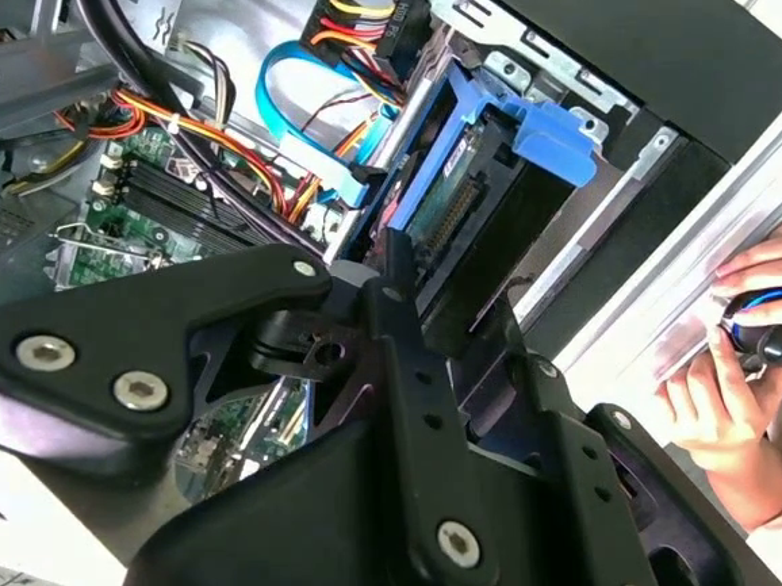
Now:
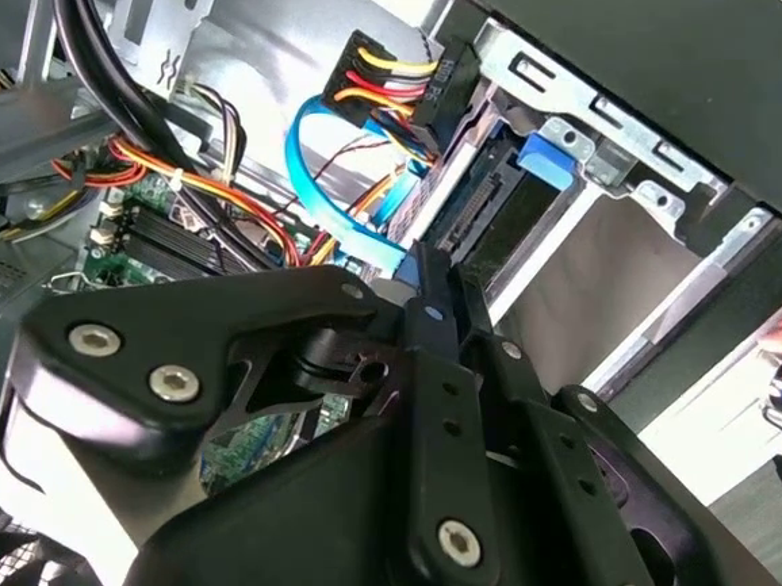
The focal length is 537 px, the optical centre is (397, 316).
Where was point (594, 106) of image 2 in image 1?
[525, 39]
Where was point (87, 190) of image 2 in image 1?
[89, 142]
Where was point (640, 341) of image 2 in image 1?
[576, 249]
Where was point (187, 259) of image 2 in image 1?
[183, 210]
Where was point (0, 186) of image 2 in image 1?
[8, 140]
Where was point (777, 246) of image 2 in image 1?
[682, 159]
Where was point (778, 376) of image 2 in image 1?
[727, 315]
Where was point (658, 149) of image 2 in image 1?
[579, 76]
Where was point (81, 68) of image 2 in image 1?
[88, 14]
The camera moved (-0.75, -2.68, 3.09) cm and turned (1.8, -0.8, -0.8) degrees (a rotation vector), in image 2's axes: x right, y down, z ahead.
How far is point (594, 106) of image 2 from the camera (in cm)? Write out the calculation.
Same point in image 1: (525, 39)
Lens distortion: small
Without the rotation = (525, 39) rotated by (-1.8, 0.8, 0.8) degrees = (535, 61)
Shift in x = 535 − 594 = -59 px
Pixels from centre = 535 − 397 = 138 px
Depth = (focal length × move right − pixels from centre × move ahead) / shift = (537 × (-0.75) − 138 × 3.09) / (-59) = (-402.75 − 426.42) / (-59) = -829.17 / (-59) = 14.1 cm
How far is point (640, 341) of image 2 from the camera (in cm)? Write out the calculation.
Same point in image 1: (576, 249)
Lens distortion: small
Without the rotation = (576, 249) rotated by (-1.8, 0.8, 0.8) degrees = (585, 268)
Shift in y = 268 − 341 = -73 px
Pixels from centre = 268 − 316 = -48 px
Depth = (focal length × move down − pixels from centre × move ahead) / shift = (537 × (-2.68) − (-48) × 3.09) / (-73) = (-1439.16 − (-148.32)) / (-73) = -1290.84 / (-73) = 17.7 cm
